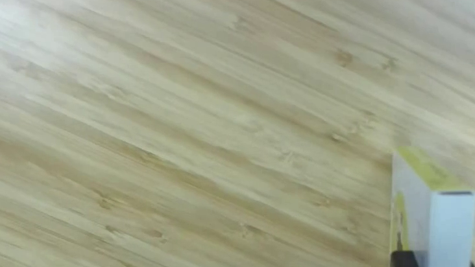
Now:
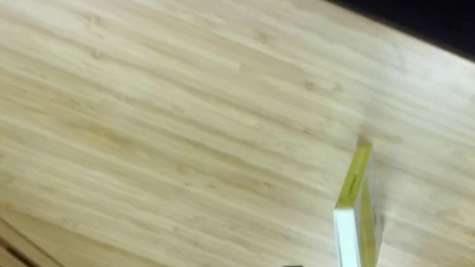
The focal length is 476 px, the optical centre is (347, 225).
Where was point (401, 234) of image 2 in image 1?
out of view
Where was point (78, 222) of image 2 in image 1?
out of view
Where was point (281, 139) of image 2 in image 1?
[287, 148]
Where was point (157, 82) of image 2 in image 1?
[91, 44]
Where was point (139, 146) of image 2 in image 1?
[34, 157]
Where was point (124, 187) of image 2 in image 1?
out of view
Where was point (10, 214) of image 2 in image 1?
out of view
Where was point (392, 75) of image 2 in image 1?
out of view
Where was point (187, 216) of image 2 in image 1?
out of view
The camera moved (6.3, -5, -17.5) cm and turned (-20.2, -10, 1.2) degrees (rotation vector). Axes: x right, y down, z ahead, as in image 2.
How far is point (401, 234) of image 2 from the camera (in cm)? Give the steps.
In image 1: out of view, so can't triangulate
Depth by eye ≈ 42.7 cm
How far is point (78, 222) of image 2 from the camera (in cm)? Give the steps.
In image 1: out of view, so can't triangulate
Depth by eye ≈ 47.8 cm
